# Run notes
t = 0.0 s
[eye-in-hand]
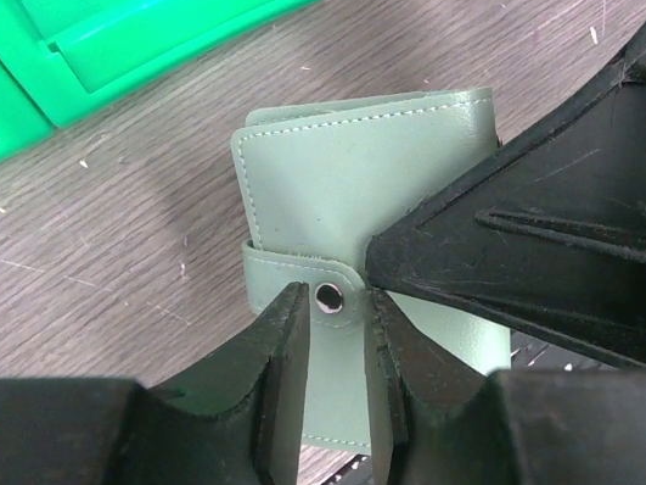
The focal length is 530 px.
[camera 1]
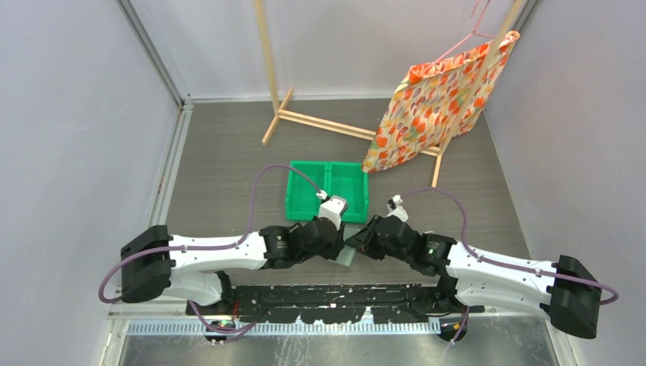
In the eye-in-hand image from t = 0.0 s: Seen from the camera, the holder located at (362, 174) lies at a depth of 142 millimetres.
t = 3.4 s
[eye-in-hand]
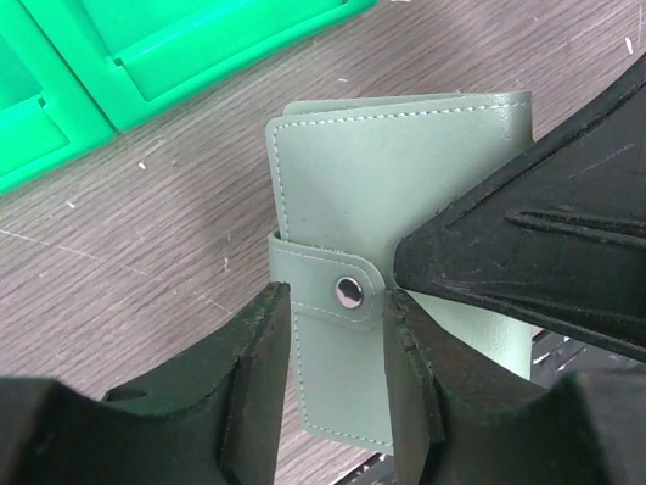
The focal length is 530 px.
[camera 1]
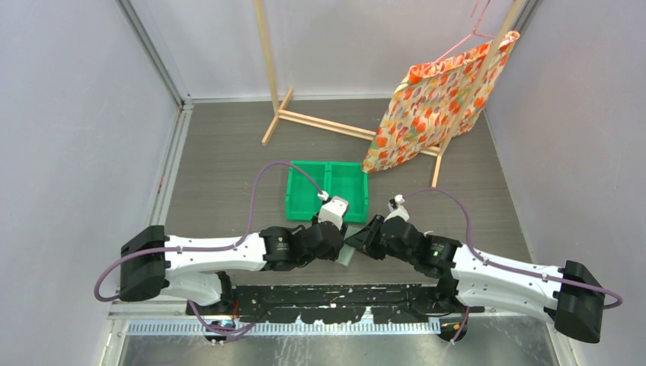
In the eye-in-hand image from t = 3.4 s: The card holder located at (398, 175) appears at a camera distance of 141 millimetres.
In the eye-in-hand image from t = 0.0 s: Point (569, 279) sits 117 millimetres from the camera.
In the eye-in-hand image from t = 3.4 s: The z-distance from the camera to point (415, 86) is 251 millimetres.
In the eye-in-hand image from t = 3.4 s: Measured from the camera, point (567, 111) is 262 millimetres away.
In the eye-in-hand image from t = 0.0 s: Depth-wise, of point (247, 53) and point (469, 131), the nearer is point (469, 131).
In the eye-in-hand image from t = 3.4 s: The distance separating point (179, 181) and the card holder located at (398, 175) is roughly 129 millimetres.
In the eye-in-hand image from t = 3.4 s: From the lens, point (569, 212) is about 115 millimetres away.
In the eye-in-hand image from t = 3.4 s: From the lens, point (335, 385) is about 168 millimetres away.
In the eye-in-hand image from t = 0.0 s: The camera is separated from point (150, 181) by 216 millimetres.
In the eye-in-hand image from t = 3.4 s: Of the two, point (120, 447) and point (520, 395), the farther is point (520, 395).
